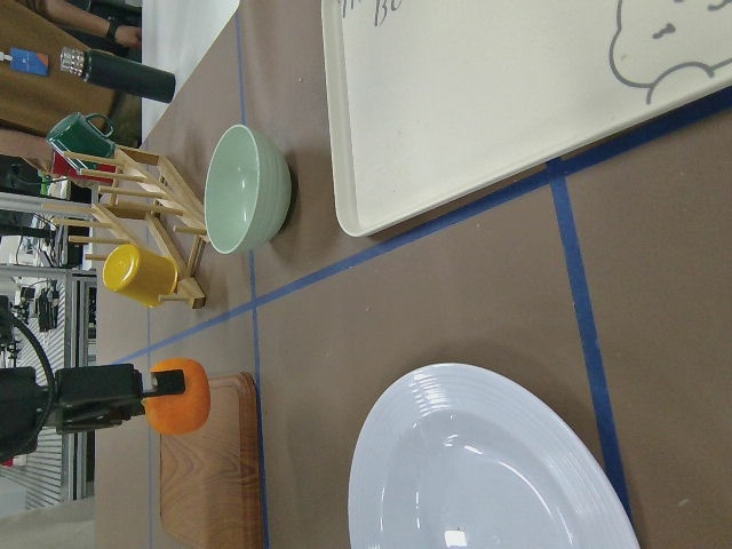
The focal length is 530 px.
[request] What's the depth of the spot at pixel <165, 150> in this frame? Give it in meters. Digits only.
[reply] 0.915
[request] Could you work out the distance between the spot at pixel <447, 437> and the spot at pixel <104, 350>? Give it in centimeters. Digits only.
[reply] 103.3
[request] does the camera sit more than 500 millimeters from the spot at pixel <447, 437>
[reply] No.
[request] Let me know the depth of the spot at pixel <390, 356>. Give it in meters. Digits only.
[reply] 0.423
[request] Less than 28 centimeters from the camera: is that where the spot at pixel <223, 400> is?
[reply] No.
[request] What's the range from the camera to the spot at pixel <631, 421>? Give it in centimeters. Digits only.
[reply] 27.2
